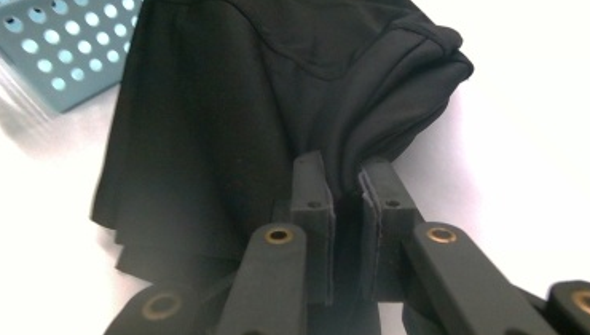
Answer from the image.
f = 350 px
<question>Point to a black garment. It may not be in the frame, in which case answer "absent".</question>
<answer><265, 72></answer>
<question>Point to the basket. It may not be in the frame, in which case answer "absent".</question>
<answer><48, 24></answer>
